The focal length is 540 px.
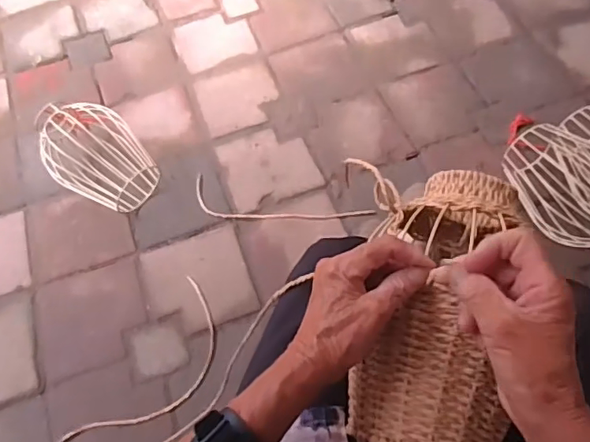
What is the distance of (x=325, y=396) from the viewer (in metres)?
0.47

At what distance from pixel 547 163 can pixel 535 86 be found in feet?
0.96

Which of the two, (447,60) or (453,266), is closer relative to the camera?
(453,266)

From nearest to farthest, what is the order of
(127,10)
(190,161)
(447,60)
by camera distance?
(190,161) → (447,60) → (127,10)

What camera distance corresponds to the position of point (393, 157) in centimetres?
116.8

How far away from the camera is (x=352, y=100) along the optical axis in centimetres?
124.6

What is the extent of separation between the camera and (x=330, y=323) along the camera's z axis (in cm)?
39.0

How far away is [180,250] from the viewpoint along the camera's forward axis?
1081 mm

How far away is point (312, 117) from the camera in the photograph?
1232 millimetres

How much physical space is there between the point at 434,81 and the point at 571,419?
3.452 ft

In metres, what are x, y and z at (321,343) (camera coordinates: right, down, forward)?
(0.019, 0.088, 0.388)

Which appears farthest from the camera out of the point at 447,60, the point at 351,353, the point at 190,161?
the point at 447,60

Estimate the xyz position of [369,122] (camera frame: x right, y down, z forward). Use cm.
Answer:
(16.7, -22.0, 121.5)

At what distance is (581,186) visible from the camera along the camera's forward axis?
1.04m

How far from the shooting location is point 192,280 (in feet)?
3.40

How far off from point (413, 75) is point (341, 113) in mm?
202

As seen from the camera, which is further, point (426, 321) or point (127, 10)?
point (127, 10)

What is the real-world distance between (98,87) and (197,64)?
0.25 meters

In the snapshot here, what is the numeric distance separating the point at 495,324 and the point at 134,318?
790 mm

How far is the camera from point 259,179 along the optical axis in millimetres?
1151

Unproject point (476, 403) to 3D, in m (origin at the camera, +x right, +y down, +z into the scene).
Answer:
(0.140, 0.140, 0.420)

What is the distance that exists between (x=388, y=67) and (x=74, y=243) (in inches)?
31.79
